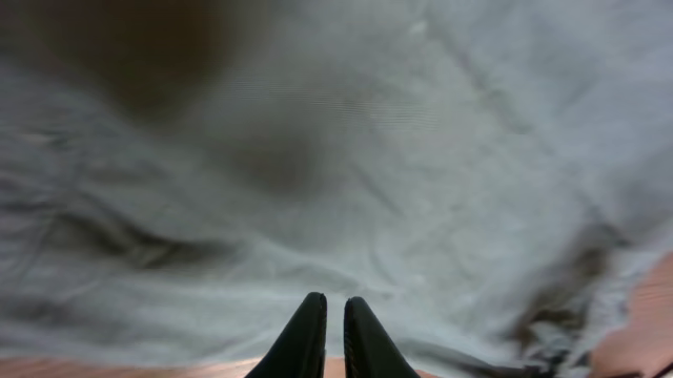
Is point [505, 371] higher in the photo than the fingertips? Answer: No.
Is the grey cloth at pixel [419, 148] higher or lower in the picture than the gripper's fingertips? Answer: Higher.
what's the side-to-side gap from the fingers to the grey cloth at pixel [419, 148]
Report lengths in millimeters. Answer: Right: 41 millimeters.
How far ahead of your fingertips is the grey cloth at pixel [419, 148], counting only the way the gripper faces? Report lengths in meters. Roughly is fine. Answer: 0.09 meters.
